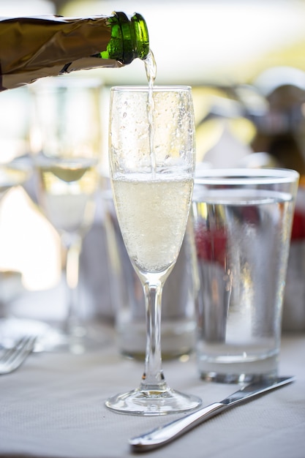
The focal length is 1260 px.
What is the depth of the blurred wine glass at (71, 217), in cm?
107.4
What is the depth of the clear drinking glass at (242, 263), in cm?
89.8
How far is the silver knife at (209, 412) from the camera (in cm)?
80.1
